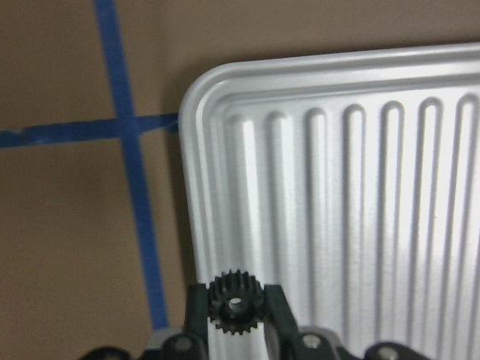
Prompt: Would a ruler show the small black bearing gear as wider than 0.009 m?
Response: Yep

Prompt: In three-dimensional space, how far apart are the ribbed metal tray seen at column 333, row 165 and the small black bearing gear seen at column 235, row 294?
Response: Around 0.101 m

Prompt: Depth to the small black bearing gear, please.
Response: Around 0.148 m

